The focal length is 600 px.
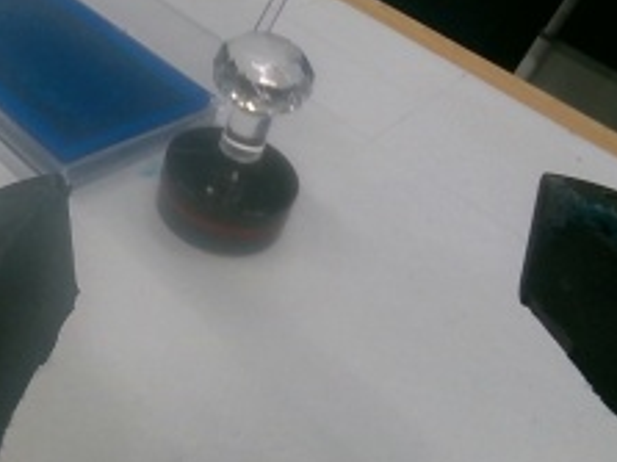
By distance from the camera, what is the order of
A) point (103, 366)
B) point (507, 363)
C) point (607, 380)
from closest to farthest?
point (607, 380) < point (103, 366) < point (507, 363)

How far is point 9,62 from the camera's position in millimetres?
240

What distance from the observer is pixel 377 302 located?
0.772 feet

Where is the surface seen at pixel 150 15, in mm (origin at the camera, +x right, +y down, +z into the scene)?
(-78, -107, 286)

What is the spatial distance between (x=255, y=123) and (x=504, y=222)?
15.7cm

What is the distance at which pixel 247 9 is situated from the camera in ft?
0.874

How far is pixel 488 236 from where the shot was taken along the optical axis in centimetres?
29.4

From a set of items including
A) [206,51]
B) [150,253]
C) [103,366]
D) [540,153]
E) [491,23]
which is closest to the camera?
[103,366]

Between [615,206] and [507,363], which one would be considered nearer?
[615,206]

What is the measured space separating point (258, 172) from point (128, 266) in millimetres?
58

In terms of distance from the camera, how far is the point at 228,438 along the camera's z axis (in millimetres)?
174

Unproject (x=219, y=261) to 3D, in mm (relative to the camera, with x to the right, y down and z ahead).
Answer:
(-33, 11, 222)

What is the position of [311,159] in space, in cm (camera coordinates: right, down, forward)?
(0.1, -3.5, 28.9)

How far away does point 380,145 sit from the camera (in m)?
0.321

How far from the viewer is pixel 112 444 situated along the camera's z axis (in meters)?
0.161

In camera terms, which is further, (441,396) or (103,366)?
(441,396)

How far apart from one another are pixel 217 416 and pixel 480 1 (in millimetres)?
1827

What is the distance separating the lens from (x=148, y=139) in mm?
241

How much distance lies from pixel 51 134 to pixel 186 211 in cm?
6.1

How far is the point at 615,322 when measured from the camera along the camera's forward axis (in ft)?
0.268

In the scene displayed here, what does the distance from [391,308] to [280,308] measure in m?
0.045

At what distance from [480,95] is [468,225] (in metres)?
0.152
